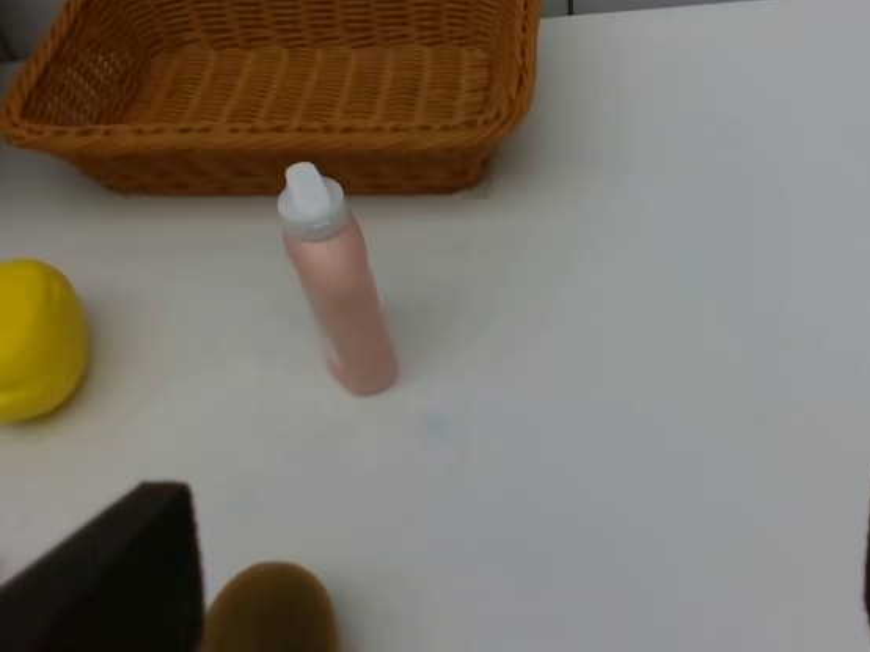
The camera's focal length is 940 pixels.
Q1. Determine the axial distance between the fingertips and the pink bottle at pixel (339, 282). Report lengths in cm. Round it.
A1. About 27 centimeters

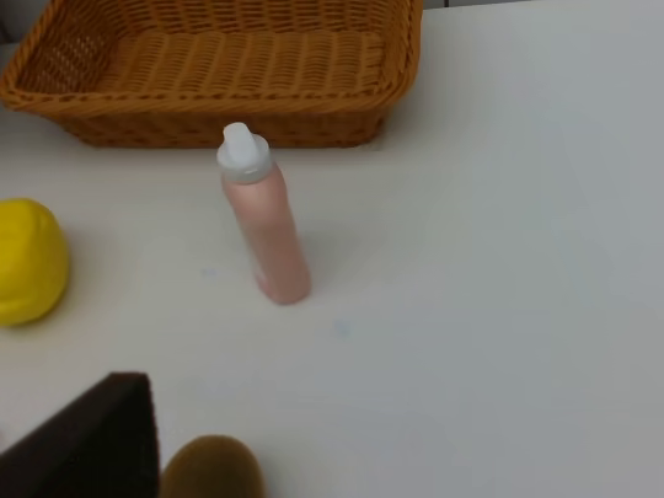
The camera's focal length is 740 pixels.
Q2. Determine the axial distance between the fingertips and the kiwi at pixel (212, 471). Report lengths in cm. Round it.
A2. About 18 centimeters

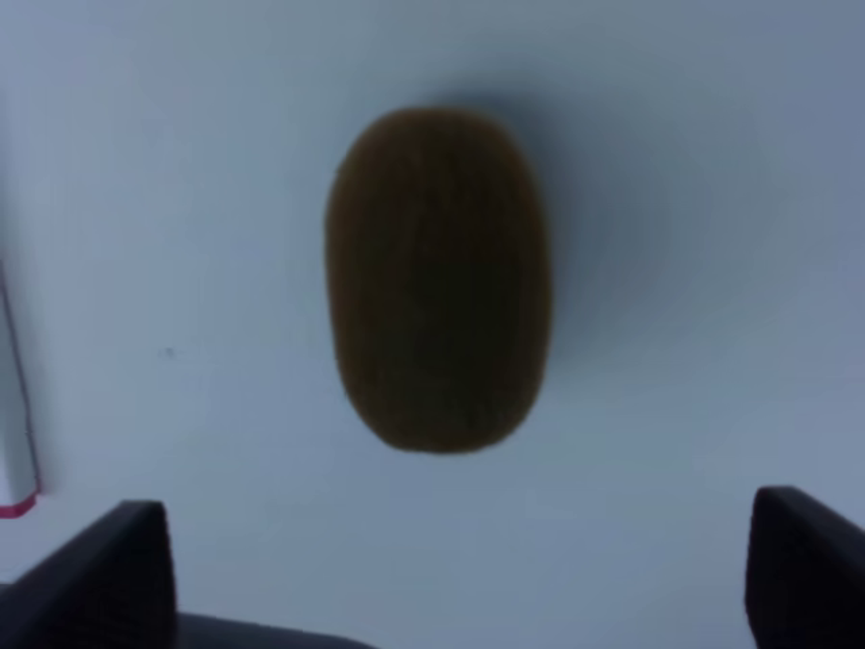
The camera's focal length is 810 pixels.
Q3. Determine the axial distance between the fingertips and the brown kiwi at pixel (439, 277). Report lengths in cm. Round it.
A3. About 7 centimeters

